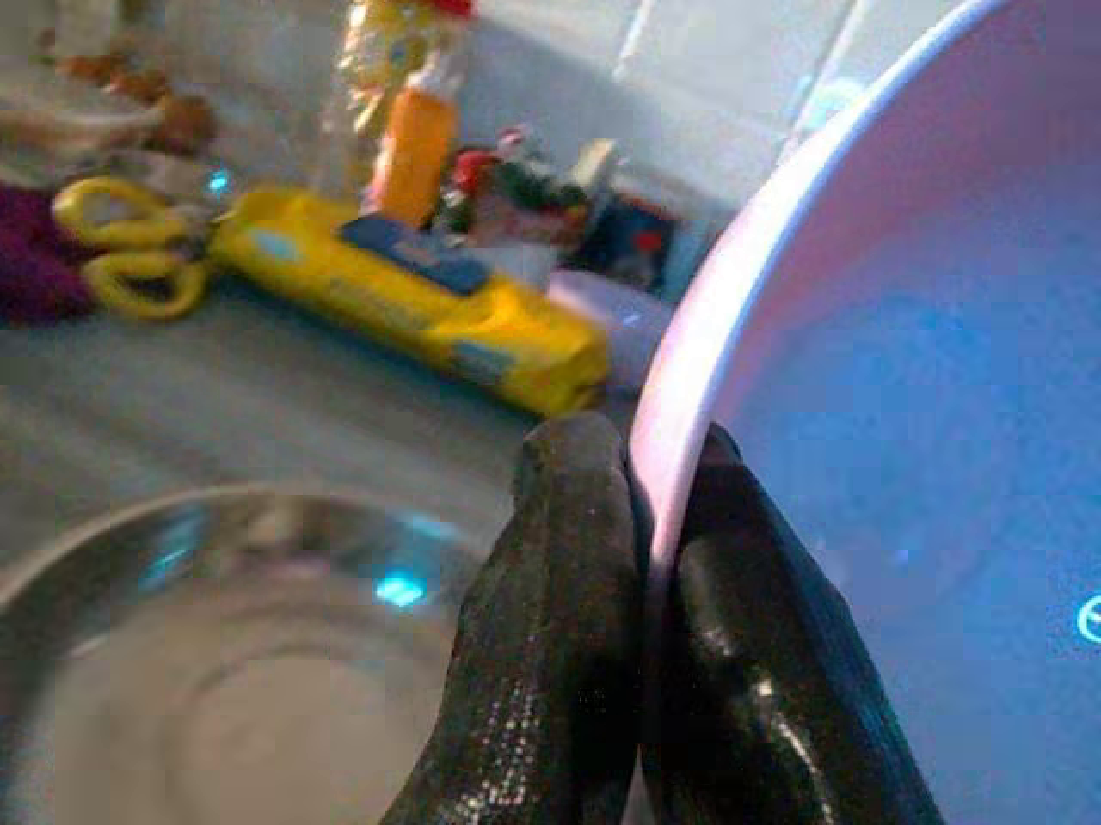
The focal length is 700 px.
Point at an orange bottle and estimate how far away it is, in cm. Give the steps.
Location: (422, 129)
Opposite edges: (387, 128), (452, 147)
Apparent size = √((452 - 387)² + (147 - 128)²) = 68 px
Actual size ≈ 5.1 cm
Depth = focal length · actual size / apparent size = 700 · 5.1 / 68 = 52.5 cm
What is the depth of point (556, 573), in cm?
6.1
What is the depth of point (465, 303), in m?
0.404
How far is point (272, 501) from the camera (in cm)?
21.2
